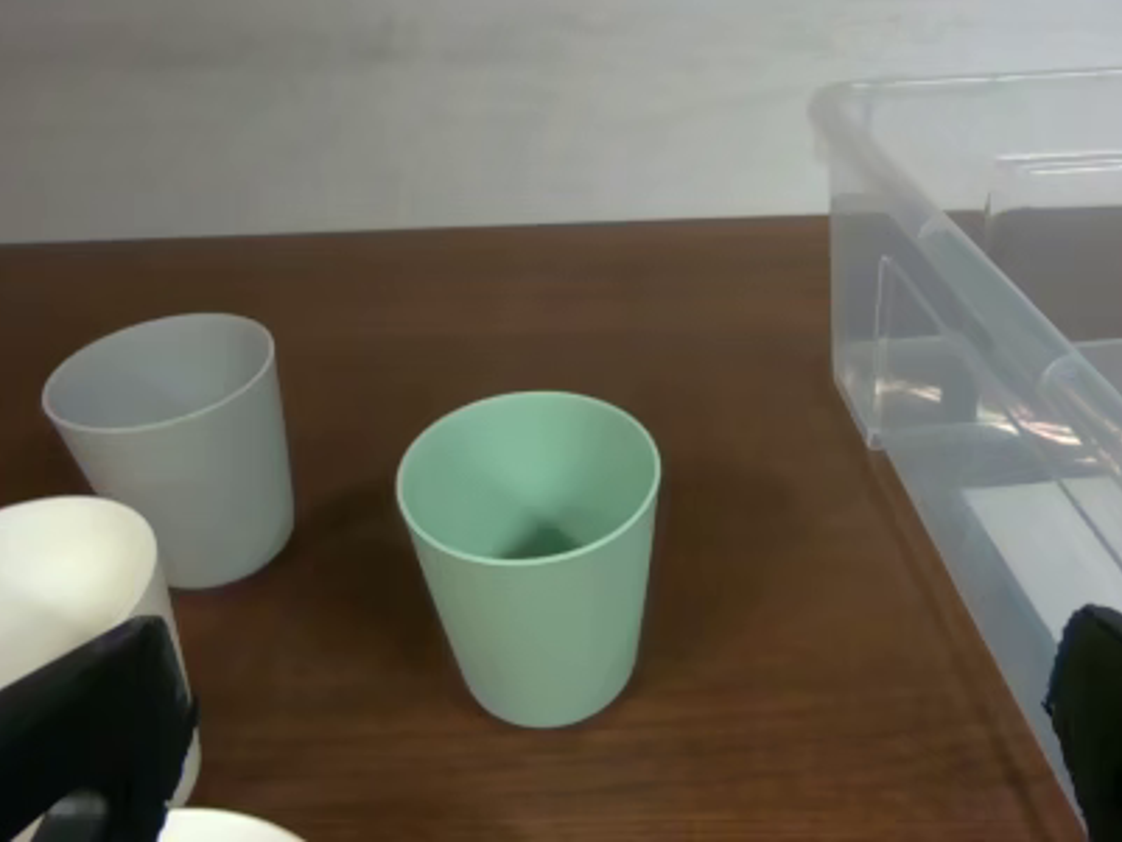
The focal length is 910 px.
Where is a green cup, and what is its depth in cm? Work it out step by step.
Position in the image: (530, 468)
Opposite edges: (528, 393), (528, 725)
Size in pixels = 725 - 393 = 332 px
Actual size ~ 10.3 cm
Distance from the camera = focal length * actual size / size in pixels = 910 * 10.3 / 332 = 28.2 cm
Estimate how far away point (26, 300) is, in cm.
56.1
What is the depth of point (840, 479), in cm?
38.5
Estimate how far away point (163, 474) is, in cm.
29.9
